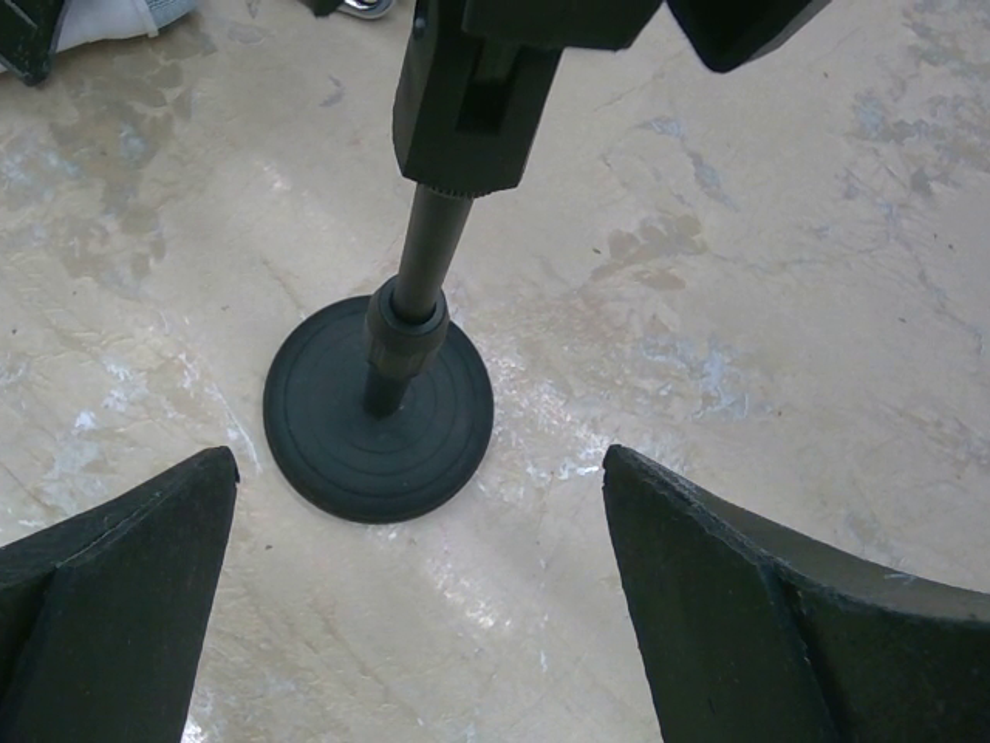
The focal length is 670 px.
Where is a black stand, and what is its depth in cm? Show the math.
Pixel: (364, 457)
Edge pixels: (271, 369), (474, 347)
Apparent size = sqrt((474 - 271)^2 + (369 - 347)^2) = 204 px
Actual size ≈ 9.9 cm
Depth = focal length * actual size / apparent size = 670 * 9.9 / 204 = 32.5 cm
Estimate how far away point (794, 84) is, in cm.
41.0
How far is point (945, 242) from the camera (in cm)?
39.6
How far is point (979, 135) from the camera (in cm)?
42.0
